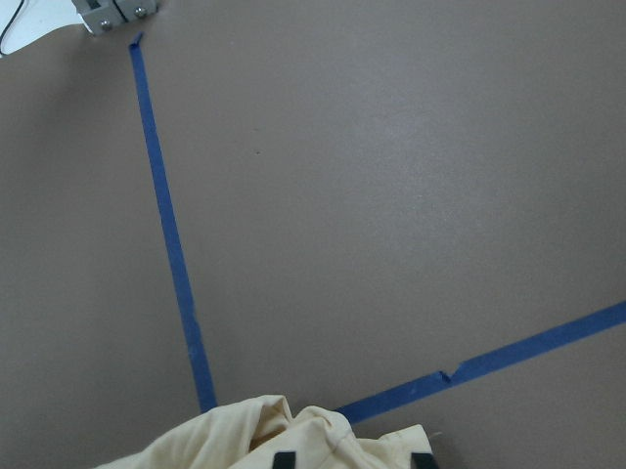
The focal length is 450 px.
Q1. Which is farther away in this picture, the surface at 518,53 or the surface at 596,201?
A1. the surface at 518,53

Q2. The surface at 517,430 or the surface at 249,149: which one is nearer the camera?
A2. the surface at 517,430

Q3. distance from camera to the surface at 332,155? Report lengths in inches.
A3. 12.3 in

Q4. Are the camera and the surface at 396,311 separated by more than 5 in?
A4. yep

